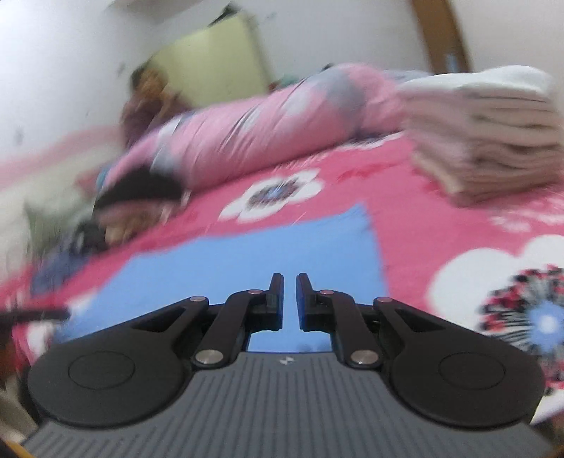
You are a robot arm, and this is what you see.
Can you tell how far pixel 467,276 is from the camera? 0.194 m
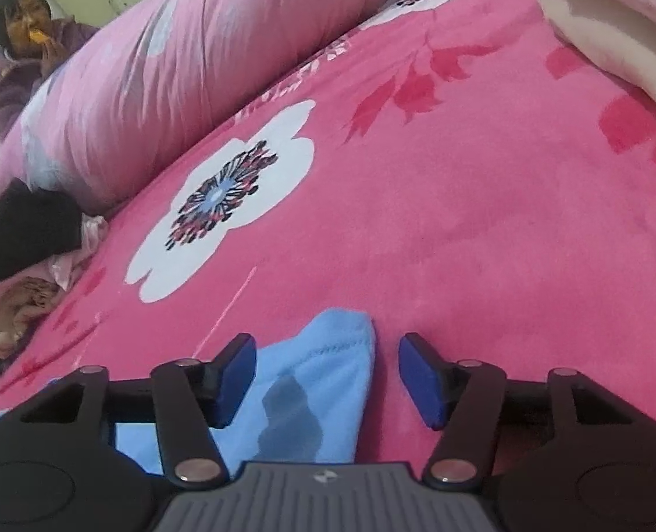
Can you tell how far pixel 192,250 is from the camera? 0.352 m
